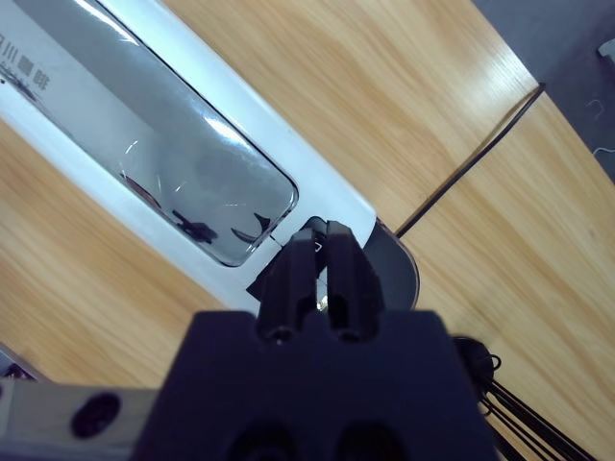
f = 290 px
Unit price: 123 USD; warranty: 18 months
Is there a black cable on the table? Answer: Yes, there is.
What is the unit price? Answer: 123 USD
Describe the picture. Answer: A dark gripper reaches down over one end of a white device with a glossy panel, which lies on a light wood-grain table with a black cable nearby.
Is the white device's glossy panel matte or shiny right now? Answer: Shiny, with reflections
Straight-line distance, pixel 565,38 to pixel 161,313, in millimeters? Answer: 1739 millimetres
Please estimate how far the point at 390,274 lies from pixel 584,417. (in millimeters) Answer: 518 millimetres
